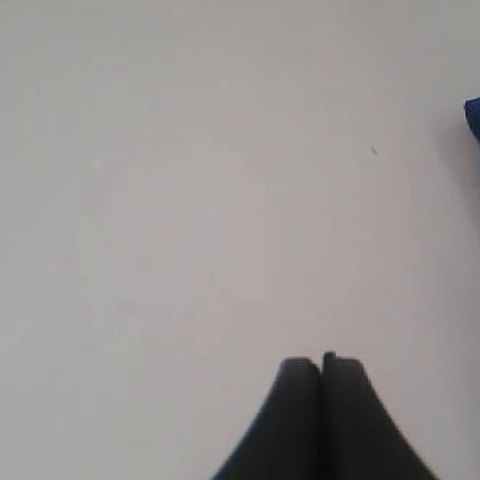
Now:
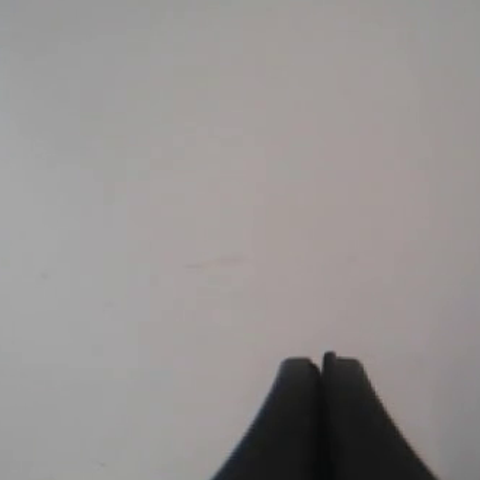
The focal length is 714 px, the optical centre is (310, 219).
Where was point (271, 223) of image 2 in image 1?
[161, 467]
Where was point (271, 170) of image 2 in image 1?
[155, 401]
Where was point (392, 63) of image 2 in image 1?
[256, 251]
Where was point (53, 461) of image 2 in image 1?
out of view
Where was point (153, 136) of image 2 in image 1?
[34, 372]
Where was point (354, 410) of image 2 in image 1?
on the gripper
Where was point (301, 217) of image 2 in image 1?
[189, 456]
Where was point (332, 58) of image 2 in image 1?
[199, 251]
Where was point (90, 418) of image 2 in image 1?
out of view
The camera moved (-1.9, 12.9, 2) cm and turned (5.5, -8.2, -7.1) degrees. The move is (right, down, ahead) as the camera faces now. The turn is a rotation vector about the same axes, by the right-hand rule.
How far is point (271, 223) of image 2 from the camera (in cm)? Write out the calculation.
Same point in image 1: (161, 467)
Lens distortion: small
Without the rotation = (161, 467) rotated by (-5.5, 8.2, 7.1) degrees = (228, 525)
Parallax in y = 525 - 223 = 302 px
Pixels from centre = 525 - 219 = 306 px
Depth = (focal length * move down - pixels from centre * move ahead) / parallax = (714 * 12.9 - 306 * 2) / 302 = (9210.6 - 612) / 302 = 8598.6 / 302 = 28.5 cm
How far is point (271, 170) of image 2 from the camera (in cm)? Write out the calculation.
Same point in image 1: (155, 401)
Lens distortion: small
Without the rotation = (155, 401) rotated by (-5.5, 8.2, 7.1) degrees = (231, 456)
Parallax in y = 456 - 170 = 286 px
Pixels from centre = 456 - 219 = 237 px
Depth = (focal length * move down - pixels from centre * move ahead) / parallax = (714 * 12.9 - 237 * 2) / 286 = (9210.6 - 474) / 286 = 8736.6 / 286 = 30.5 cm
